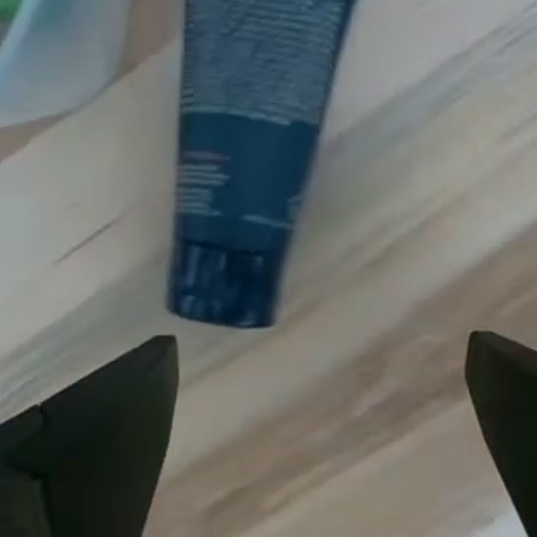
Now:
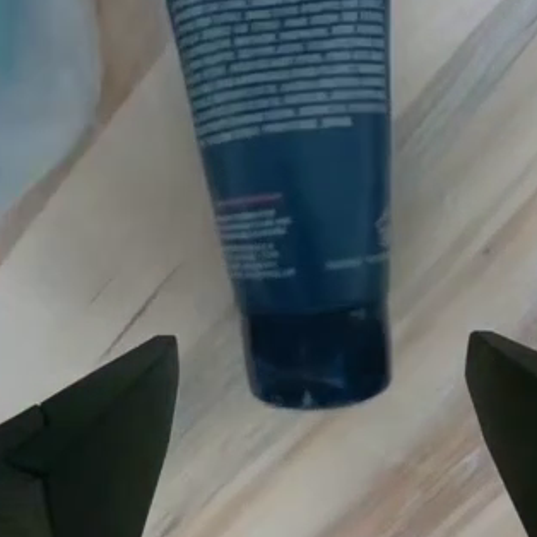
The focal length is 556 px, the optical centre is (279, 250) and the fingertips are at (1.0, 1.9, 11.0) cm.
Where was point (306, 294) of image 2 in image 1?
[224, 235]
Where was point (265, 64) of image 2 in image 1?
[241, 68]
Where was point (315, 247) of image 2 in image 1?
[240, 202]
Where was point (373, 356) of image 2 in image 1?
[262, 296]
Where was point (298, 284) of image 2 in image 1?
[220, 226]
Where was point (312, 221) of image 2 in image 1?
[243, 183]
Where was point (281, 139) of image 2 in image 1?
[238, 120]
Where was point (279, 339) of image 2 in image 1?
[197, 262]
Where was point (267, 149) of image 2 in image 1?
[226, 124]
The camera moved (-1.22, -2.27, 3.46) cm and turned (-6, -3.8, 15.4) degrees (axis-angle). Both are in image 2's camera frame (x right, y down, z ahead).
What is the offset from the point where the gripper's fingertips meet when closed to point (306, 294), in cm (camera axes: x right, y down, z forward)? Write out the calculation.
Match in image 1: (224, 235)
Lens distortion: small
With the camera's turn undone = (224, 235) rotated by (6, 3.8, -15.4) degrees = (251, 188)
Disparity in y = 188 − 294 = -106 px
Pixels from centre = 188 − 250 = -62 px
Depth = (focal length × move down − pixels from centre × move ahead) / disparity = (556 × (-2.27) − (-62) × 3.46) / (-106) = (-1262.12 − (-214.52)) / (-106) = -1047.6 / (-106) = 9.9 cm
Right of the camera = (x − centre x) × depth / focal length = (306 − 279) × 9.9 / 556 = 0.5 cm
Down from the camera = (y − centre y) × depth / focal length = (294 − 250) × 9.9 / 556 = 0.8 cm
From the fingertips = (right, down, depth) − fingertips = (0.5, 0.8, 9.9) − (1.0, 1.9, 11.0) = (-0.5, -1.1, -1.1) cm
Would closing now pinch that exact spot? maybe
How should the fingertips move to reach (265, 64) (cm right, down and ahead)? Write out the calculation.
Match in image 1: (241, 68)
Lens distortion: small
With the camera's turn undone = (241, 68) rotated by (6, 3.8, -15.4) degrees = (220, 15)
Disparity in y = 15 − 64 = -49 px
Pixels from centre = 15 − 250 = -235 px
Depth = (focal length × move down − pixels from centre × move ahead) / disparity = (556 × (-2.27) − (-235) × 3.46) / (-49) = (-1262.12 − (-813.1)) / (-49) = -449.02 / (-49) = 9.2 cm
Right of the camera = (x − centre x) × depth / focal length = (265 − 279) × 9.2 / 556 = -0.2 cm
Down from the camera = (y − centre y) × depth / focal length = (64 − 250) × 9.2 / 556 = -3.1 cm
From the fingertips = (right, down, depth) − fingertips = (-0.2, -3.1, 9.2) − (1.0, 1.9, 11.0) = (-1.2, -5.0, -1.8) cm
Would closing now pinch that exact spot? no
